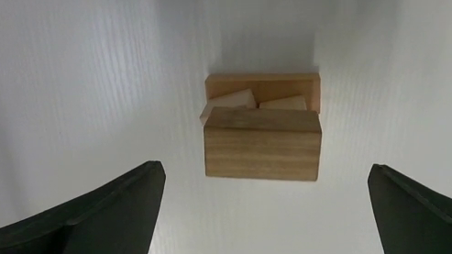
Q: The tan block located at x=243, y=98 is how far from the camera, in inches? Leave out the unit.
A: 8.7
Q: How broad is the brown cuboid block located at x=249, y=144, in inches? Leave out the unit.
A: 1.5
Q: How long is the brown cuboid block located at x=249, y=144 at its longest point, in inches? Leave out the unit.
A: 2.3
Q: Let me know the depth of the brown cuboid block located at x=249, y=144. Report lengths in inches. Leave out the unit.
A: 7.2
